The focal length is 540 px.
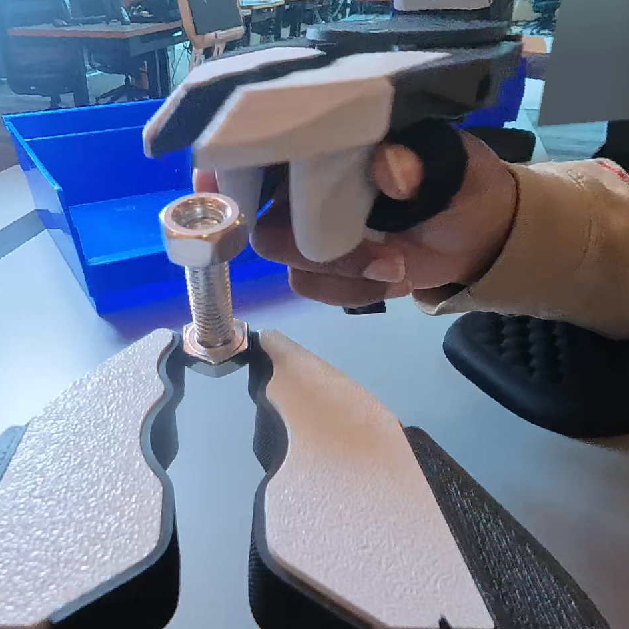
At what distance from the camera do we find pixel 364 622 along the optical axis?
0.206ft

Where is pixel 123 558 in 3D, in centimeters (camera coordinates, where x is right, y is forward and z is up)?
(-2.5, 6.4, -3.2)

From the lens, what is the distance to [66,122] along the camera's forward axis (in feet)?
1.896

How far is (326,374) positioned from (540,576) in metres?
0.052

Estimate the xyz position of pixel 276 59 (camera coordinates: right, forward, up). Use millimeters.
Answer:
(-15, 182, 80)

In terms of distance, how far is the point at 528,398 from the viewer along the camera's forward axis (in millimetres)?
332

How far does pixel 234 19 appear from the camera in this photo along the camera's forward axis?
1221 mm

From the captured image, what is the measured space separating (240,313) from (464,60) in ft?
0.909

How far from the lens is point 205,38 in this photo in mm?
1084

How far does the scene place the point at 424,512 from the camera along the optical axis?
8.0 centimetres

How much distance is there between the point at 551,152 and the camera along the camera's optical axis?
339.4cm

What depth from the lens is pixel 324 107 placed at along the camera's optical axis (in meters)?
0.144

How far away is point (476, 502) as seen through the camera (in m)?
0.084

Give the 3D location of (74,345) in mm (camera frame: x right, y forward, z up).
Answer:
(-176, 362, -23)
